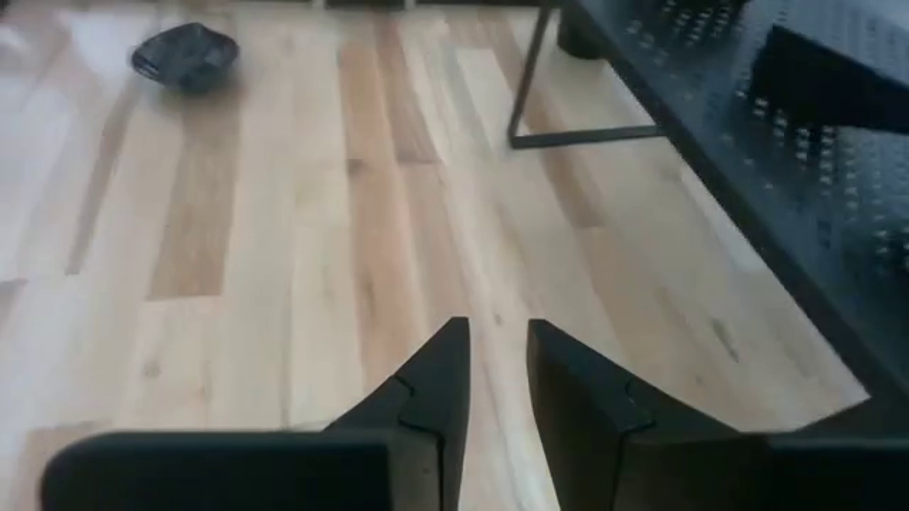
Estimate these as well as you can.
sideways offset the perforated metal stand at (573, 136) vs gripper
(Unit: centimetres)
right 10.4 cm
How far forward of the tool tip is the perforated metal stand at (573, 136), along the tool axis (centimetres)?
roughly 37.4 cm
